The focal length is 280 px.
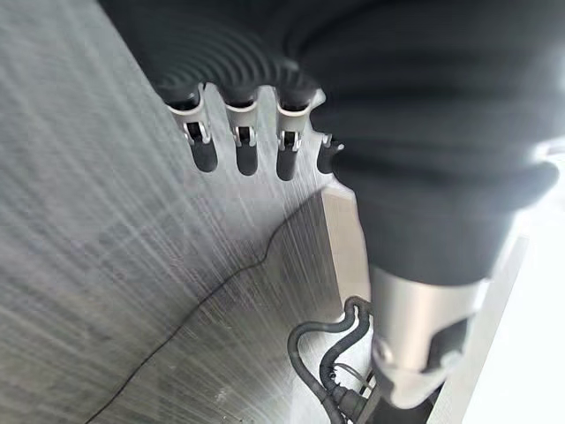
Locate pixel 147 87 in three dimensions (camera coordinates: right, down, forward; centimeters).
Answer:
(-31.2, -32.0, 62.5)

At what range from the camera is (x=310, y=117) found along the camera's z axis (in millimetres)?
65

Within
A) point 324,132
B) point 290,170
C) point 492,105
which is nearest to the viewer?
point 492,105

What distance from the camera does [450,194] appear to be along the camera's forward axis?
1.74 inches

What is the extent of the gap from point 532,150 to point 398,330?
42mm

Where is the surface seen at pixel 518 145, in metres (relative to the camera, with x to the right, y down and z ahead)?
(0.034, -0.012, 0.040)

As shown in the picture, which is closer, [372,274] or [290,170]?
[372,274]

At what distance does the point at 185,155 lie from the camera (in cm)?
70.4

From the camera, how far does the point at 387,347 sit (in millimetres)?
65

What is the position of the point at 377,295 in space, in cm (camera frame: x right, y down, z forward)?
(2.1, 1.5, 6.3)

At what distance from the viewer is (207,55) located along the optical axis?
6.2 centimetres

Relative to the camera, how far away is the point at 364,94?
0.158ft

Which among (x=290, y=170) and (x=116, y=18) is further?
(x=290, y=170)

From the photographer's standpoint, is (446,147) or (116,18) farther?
(116,18)

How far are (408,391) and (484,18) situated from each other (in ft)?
0.247

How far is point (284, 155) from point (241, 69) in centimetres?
11.8

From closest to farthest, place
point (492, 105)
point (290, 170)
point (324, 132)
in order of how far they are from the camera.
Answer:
point (492, 105) → point (324, 132) → point (290, 170)

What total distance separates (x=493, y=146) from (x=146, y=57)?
7.7 centimetres

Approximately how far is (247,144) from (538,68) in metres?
0.169

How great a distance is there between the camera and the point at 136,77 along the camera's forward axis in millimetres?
608

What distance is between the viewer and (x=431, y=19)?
0.041 meters

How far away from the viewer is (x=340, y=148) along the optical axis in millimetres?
62
